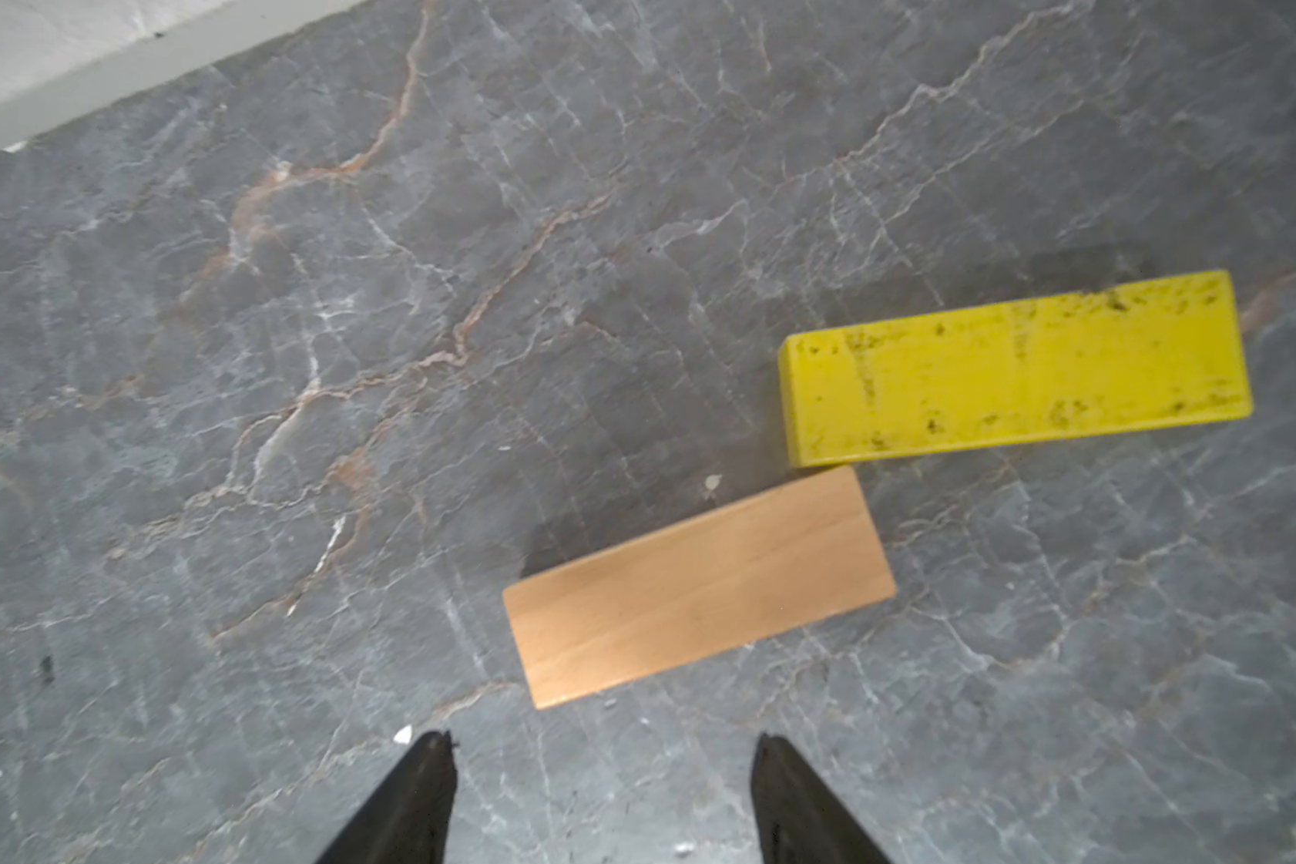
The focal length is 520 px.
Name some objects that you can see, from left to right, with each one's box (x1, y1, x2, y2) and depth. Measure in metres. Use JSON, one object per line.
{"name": "brown wooden block", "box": [504, 466, 895, 708], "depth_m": 0.120}
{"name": "yellow block", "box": [780, 271, 1252, 467], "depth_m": 0.111}

